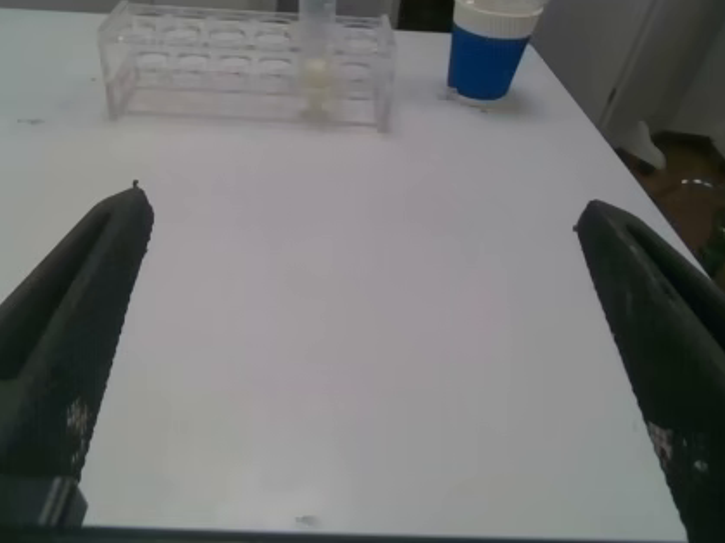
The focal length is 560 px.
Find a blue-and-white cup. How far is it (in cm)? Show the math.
Location: (497, 12)
Endpoints: (452, 41), (525, 46)
Size in pixels = √((525 − 452)² + (46 − 41)²) = 73 px
Physical size ≈ 6.4 cm
Depth = focal length × physical size ÷ size in pixels = 560 × 6.4 ÷ 73 = 49.1 cm
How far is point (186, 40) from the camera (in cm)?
46.9
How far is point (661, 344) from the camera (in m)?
0.091
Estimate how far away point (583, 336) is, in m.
0.323
